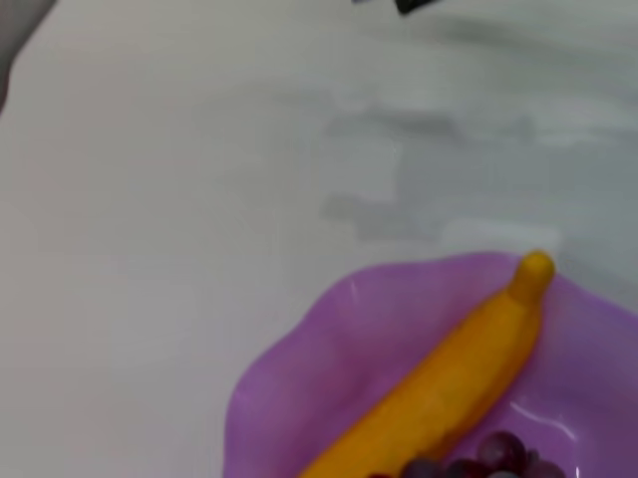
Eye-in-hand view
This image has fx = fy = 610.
(1) Give an estimate of the distance between pixel 491,97 and the banana @ 449,384.
Options: 106 millimeters | 192 millimeters | 59 millimeters | 347 millimeters
Solution: 192 millimeters
(2) Give an estimate of the distance between pixel 249,109 and pixel 177,281.
Options: 582 millimeters | 357 millimeters | 134 millimeters | 218 millimeters
Solution: 134 millimeters
(3) Give an estimate of the distance between pixel 94,62 and pixel 213,85.
Options: 183 millimeters | 112 millimeters
Solution: 112 millimeters
(4) Give an estimate of the distance between pixel 87,344 and pixel 428,349.
Options: 444 millimeters | 302 millimeters | 205 millimeters
Solution: 205 millimeters
(5) Which is closest to the camera between pixel 249,109 and the banana @ 449,384?
Options: the banana @ 449,384 | pixel 249,109
Solution: the banana @ 449,384
(6) camera distance: pixel 87,344 less than pixel 213,85?
Options: No | Yes
Solution: Yes
(7) How far does the camera sit from pixel 177,281?
Options: 191 millimeters | 374 millimeters
Solution: 374 millimeters
